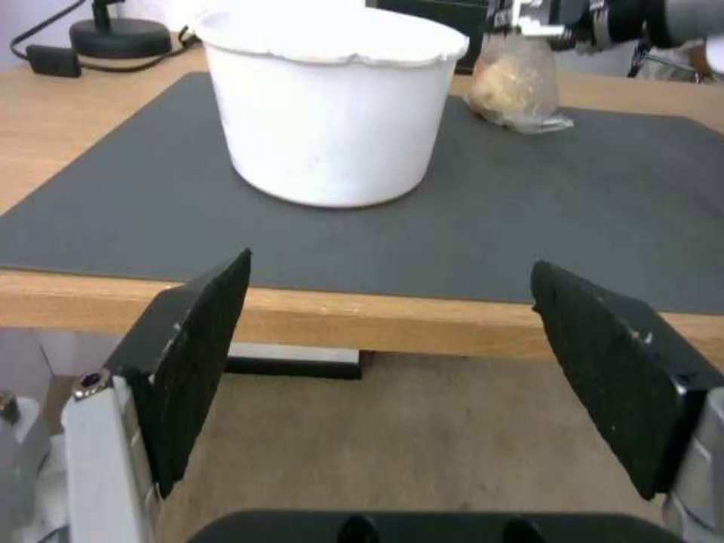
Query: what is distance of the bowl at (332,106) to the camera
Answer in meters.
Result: The bowl at (332,106) sits about 0.241 m away.
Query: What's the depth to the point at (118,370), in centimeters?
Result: 7.5 cm, roughly.
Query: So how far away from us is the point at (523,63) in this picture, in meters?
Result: Roughly 0.443 m.
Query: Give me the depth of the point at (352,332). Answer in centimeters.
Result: Close to 22.5 cm.
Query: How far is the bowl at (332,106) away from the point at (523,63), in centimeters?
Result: Best guess: 31.5 cm.
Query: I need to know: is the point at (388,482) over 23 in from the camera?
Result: Yes.
